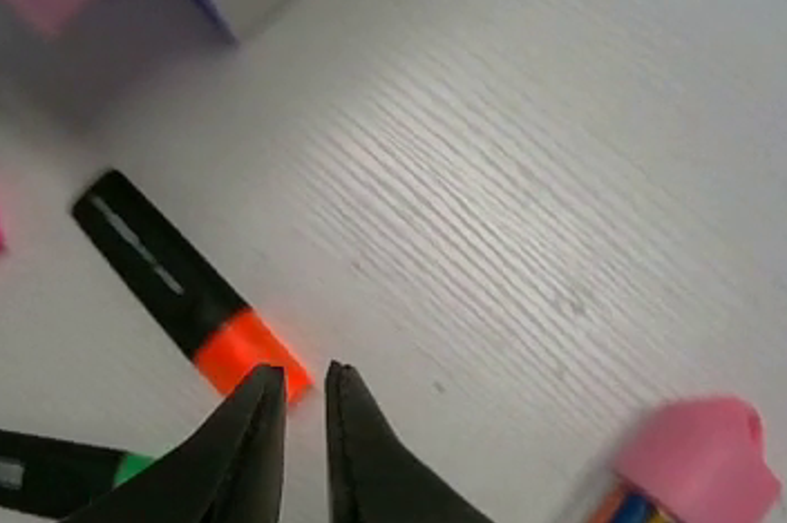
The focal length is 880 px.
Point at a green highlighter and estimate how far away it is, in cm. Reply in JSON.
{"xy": [36, 477], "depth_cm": 29.4}
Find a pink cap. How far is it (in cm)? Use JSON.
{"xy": [696, 457], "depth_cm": 25.0}
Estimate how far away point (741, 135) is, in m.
0.295
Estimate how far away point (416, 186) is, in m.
0.306
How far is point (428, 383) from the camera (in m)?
0.297
